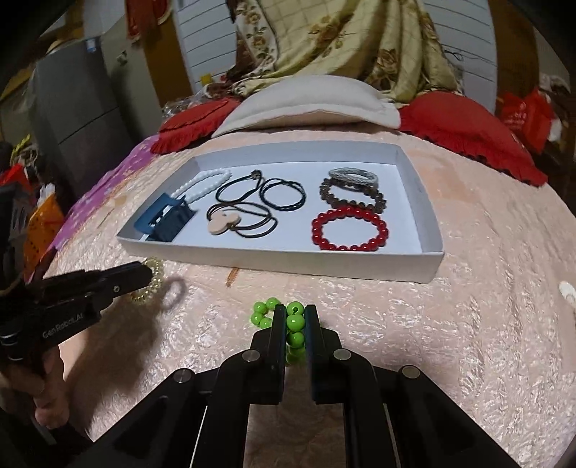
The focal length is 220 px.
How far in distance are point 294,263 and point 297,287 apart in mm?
18

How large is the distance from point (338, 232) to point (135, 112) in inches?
77.92

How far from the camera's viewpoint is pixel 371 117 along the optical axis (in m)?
0.329

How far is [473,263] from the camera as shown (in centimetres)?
14.7

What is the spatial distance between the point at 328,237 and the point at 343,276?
0.043m

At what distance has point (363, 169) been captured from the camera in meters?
0.268

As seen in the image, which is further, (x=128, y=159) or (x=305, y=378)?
(x=128, y=159)

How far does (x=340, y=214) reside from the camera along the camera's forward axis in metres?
0.204

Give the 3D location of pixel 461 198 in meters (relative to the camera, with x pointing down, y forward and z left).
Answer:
(-0.070, 0.207, -0.211)

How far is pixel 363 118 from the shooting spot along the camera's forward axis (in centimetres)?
33.8

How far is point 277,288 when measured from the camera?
0.552 feet

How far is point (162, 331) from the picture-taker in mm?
154

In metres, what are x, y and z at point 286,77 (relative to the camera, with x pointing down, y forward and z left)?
(-0.772, 0.735, 0.015)

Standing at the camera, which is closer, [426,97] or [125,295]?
[125,295]

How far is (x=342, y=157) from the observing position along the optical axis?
28.1cm

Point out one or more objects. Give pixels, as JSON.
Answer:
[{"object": "glossy green bead bracelet", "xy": [293, 320]}]

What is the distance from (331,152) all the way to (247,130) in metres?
0.277

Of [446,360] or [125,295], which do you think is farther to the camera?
[125,295]
